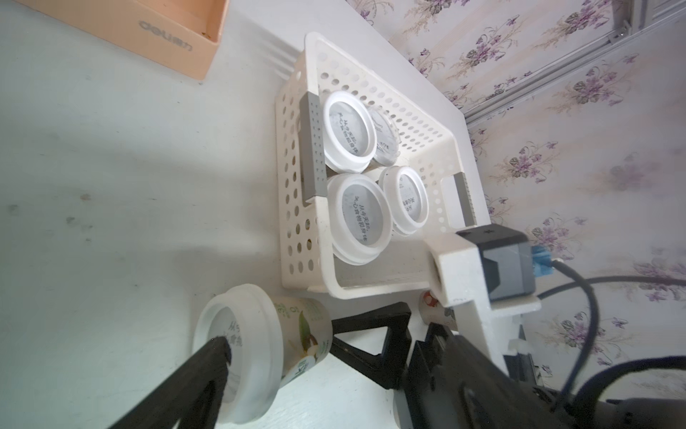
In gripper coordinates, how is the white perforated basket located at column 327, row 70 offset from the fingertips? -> Left by 0.4 inches, then up by 3.8 inches, then forward by 8.6 inches
